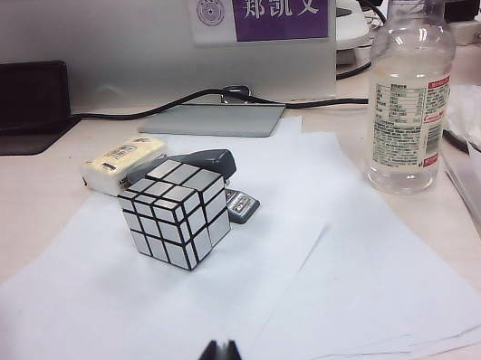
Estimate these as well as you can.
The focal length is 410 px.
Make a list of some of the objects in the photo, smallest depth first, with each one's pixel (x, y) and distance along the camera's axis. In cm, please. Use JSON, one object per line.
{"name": "white mirror cube puzzle", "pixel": [176, 214], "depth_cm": 28.4}
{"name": "small grey USB device", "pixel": [241, 206], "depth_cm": 36.2}
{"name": "yellow and white eraser", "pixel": [108, 173], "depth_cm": 39.9}

